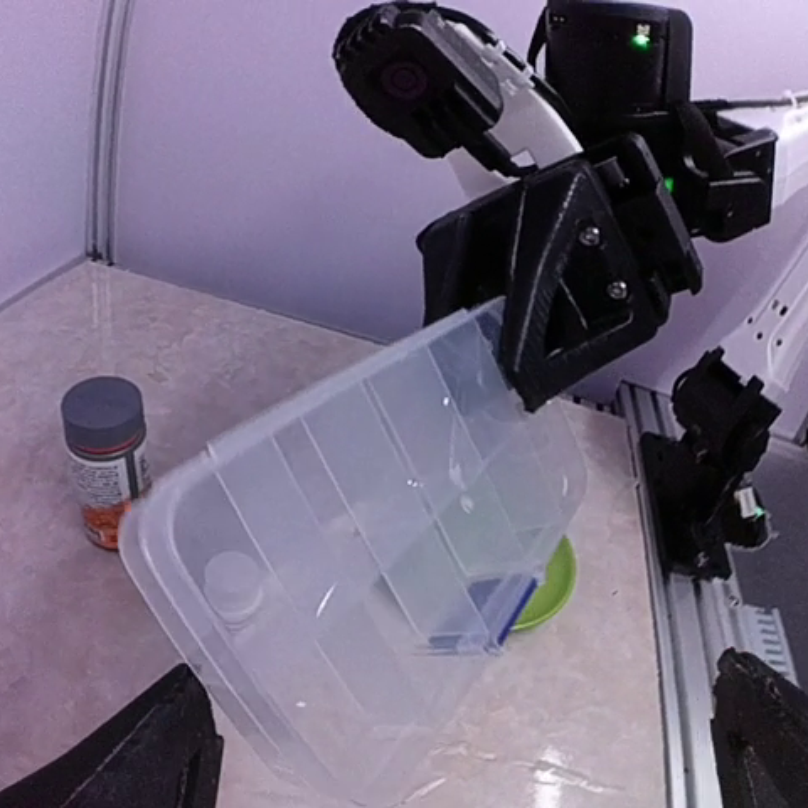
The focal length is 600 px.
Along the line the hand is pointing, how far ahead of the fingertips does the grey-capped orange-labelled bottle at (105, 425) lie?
Close to 19.6 cm.
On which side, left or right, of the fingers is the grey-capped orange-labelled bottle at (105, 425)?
Left, as far as I can tell.
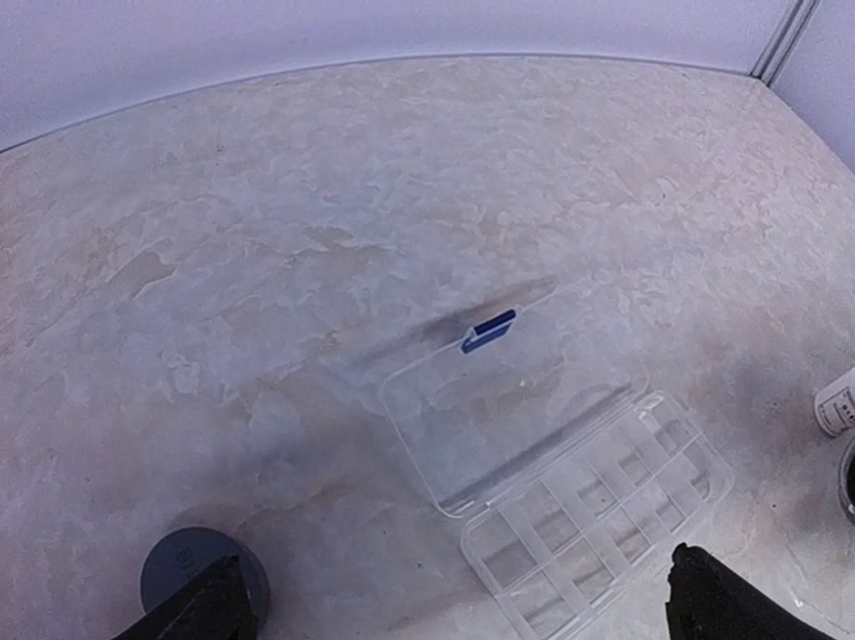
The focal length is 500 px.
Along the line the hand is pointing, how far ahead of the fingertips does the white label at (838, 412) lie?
Close to 13.8 cm.
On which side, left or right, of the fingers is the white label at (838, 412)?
Right, as far as I can tell.
